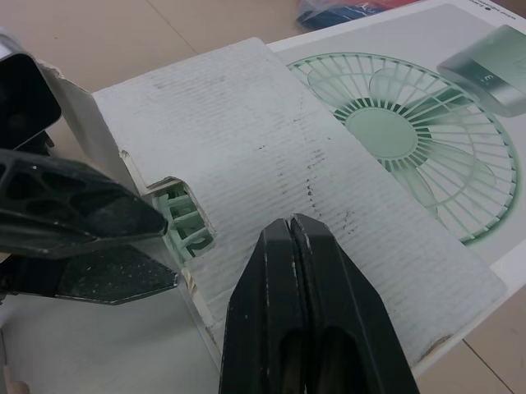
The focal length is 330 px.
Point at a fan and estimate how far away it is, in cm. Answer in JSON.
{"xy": [448, 151], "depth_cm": 13.2}
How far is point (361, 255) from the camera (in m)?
0.10
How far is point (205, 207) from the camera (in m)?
0.11
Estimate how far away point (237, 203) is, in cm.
10.8
